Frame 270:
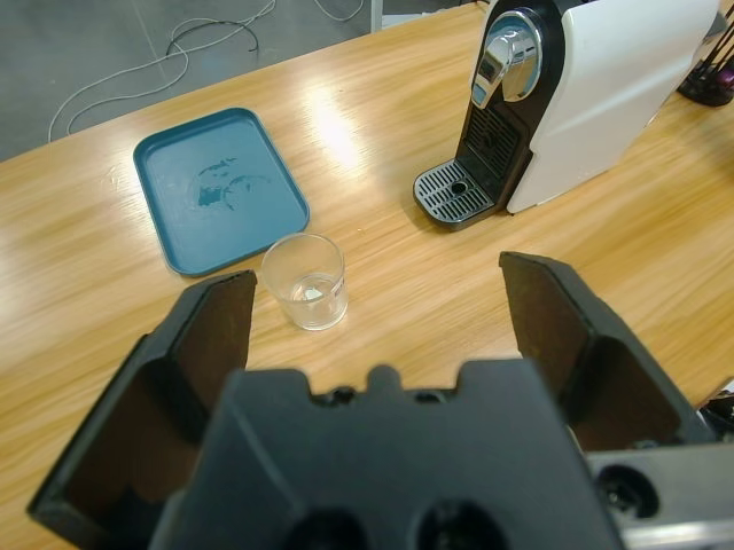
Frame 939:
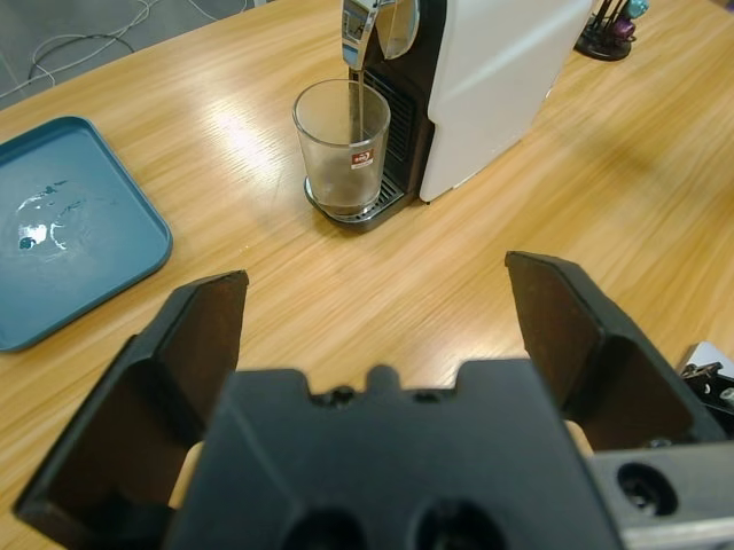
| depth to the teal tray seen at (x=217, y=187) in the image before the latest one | 17.1 inches |
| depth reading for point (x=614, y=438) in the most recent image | 2.9 inches |
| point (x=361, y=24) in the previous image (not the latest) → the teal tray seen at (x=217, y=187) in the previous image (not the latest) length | 76.1 inches |
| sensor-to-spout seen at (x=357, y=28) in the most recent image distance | 8.3 inches |
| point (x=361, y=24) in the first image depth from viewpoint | 72.0 inches |
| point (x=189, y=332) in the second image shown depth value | 3.3 inches |
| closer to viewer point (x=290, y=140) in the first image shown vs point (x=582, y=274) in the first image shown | Point (x=582, y=274) in the first image shown |
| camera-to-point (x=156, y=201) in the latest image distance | 13.3 inches |
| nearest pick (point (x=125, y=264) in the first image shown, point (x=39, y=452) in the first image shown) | Point (x=39, y=452) in the first image shown |
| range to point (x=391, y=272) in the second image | 12.7 inches |
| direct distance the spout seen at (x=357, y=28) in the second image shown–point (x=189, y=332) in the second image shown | 8.6 inches |
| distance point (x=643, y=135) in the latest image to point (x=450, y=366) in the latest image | 16.2 inches |
